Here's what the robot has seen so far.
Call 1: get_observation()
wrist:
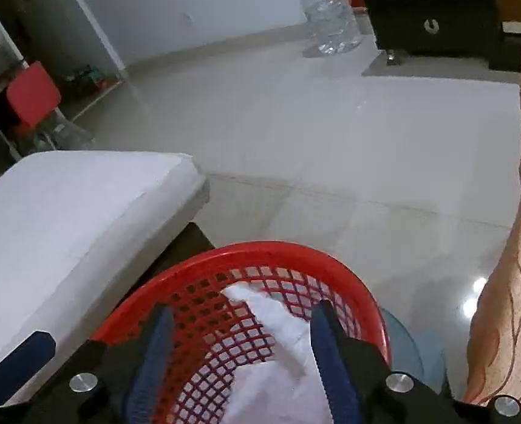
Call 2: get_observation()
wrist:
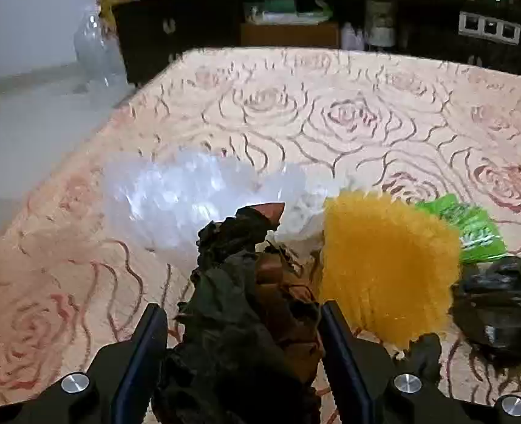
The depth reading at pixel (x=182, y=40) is one hundred thirty-one centimetres.
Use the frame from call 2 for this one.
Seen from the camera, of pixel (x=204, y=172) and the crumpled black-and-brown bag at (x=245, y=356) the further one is pixel (x=204, y=172).
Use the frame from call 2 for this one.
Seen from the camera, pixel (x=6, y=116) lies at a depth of one hundred sixty-six centimetres.
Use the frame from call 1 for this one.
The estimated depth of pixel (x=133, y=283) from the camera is forty-seven centimetres.
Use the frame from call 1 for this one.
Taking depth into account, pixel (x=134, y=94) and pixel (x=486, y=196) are two hundred fifty-nine centimetres apart.
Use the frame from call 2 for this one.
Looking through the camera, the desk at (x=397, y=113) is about thirty-seven centimetres away.
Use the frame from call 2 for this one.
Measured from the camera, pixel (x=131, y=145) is thirty-four centimetres away.
